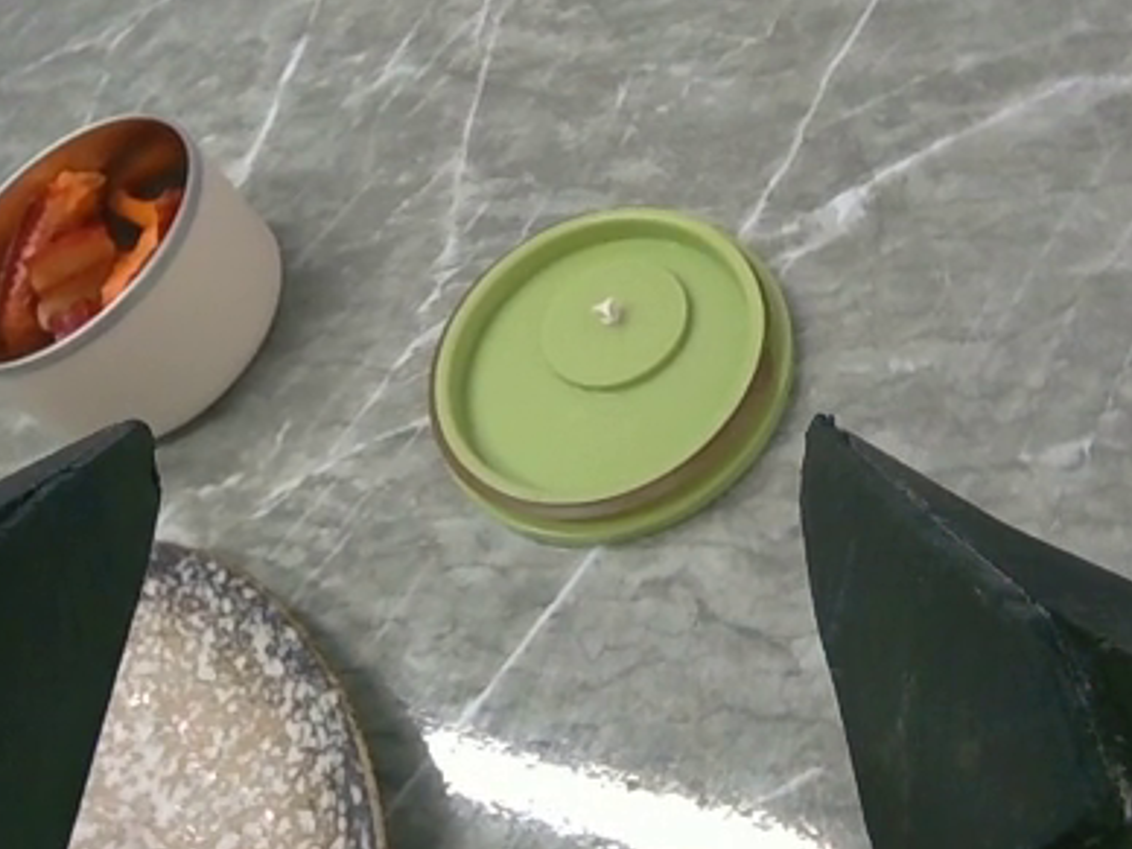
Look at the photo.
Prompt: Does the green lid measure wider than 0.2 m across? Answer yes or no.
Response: No

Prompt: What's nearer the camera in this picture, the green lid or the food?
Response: Weighing the green lid against the food for camera distance, the nearer is the green lid.

